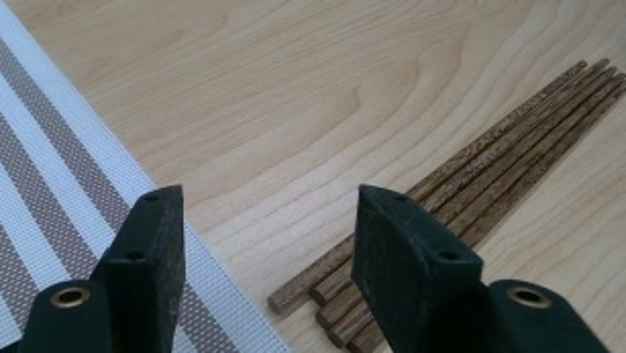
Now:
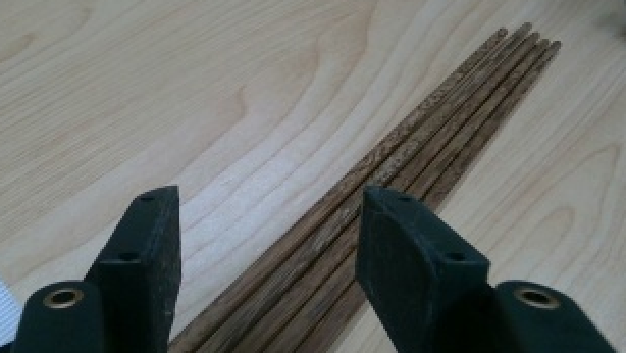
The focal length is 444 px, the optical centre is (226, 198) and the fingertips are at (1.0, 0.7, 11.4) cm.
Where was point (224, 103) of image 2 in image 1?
[343, 97]
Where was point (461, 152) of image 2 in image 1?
[547, 153]
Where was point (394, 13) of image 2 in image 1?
[484, 41]
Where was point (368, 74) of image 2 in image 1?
[462, 87]
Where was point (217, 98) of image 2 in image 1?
[337, 93]
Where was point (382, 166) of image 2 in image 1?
[478, 157]
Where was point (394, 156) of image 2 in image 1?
[488, 150]
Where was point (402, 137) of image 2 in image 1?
[495, 137]
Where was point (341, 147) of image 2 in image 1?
[441, 141]
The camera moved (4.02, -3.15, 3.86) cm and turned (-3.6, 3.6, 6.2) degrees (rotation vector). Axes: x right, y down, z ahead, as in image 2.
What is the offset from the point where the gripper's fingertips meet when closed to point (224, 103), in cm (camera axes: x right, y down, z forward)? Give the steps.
In image 1: (343, 97)
Lens distortion: small
Corrected for the turn = (343, 97) rotated by (3.6, -3.6, -6.2) degrees = (302, 58)
Parallax in x = 302 - 224 = 78 px
Pixels from centre = 302 - 226 = 76 px
Depth = (focal length * move right - pixels from centre * move ahead) / parallax = (444 * 4.02 - 76 * 3.86) / 78 = (1784.88 - 293.36) / 78 = 1491.52 / 78 = 19.1 cm
Right of the camera = (x - centre x) * depth / focal length = (224 - 226) * 19.1 / 444 = -0.1 cm
Down from the camera = (y - centre y) * depth / focal length = (103 - 198) * 19.1 / 444 = -4.1 cm
Offset = (right, down, depth) - fingertips = (-0.1, -4.1, 19.1) - (1.0, 0.7, 11.4) = (-1.1, -4.8, 7.7) cm
Is that point where the fingertips would close? no
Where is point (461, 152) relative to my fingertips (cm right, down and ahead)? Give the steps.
In image 1: (547, 153)
Lens distortion: small
Corrected for the turn = (547, 153) rotated by (3.6, -3.6, -6.2) degrees = (502, 95)
Parallax in y = 95 - 152 = -57 px
Pixels from centre = 95 - 198 = -103 px
Depth = (focal length * move down - pixels from centre * move ahead) / parallax = (444 * (-3.15) - (-103) * 3.86) / (-57) = (-1398.6 - (-397.58)) / (-57) = -1001.02 / (-57) = 17.6 cm
Right of the camera = (x - centre x) * depth / focal length = (461 - 226) * 17.6 / 444 = 9.3 cm
Down from the camera = (y - centre y) * depth / focal length = (152 - 198) * 17.6 / 444 = -1.8 cm
Offset = (right, down, depth) - fingertips = (9.3, -1.8, 17.6) - (1.0, 0.7, 11.4) = (8.3, -2.5, 6.2) cm
Is that point where the fingertips would close? no
